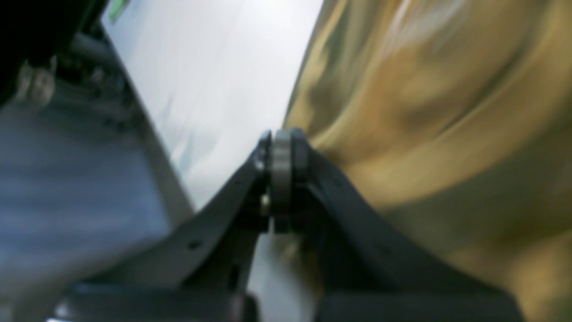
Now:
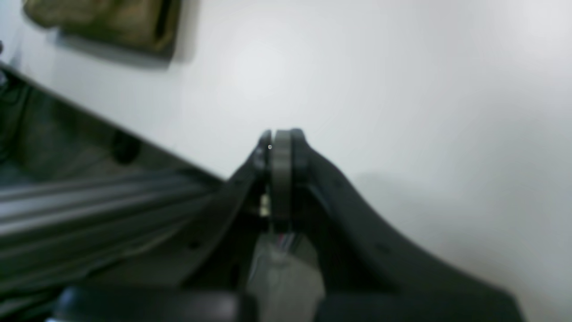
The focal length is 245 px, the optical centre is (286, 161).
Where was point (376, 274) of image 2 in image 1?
on the gripper
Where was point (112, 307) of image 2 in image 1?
on the gripper
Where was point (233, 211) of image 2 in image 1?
on the gripper
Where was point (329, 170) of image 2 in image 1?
on the gripper
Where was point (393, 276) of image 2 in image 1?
on the gripper
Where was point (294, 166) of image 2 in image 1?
on the gripper
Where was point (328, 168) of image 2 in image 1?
on the gripper
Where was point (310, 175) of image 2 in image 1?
on the gripper
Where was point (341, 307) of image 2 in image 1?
on the gripper
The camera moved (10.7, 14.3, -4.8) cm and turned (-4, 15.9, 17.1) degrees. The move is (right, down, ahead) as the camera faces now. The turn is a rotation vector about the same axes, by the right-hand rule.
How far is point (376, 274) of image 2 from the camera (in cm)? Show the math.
Same point in image 1: it moves with the camera, so can't triangulate
Depth ≈ 5.2 cm
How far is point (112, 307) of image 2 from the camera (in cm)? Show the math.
Same point in image 1: it moves with the camera, so can't triangulate
Depth ≈ 3.7 cm
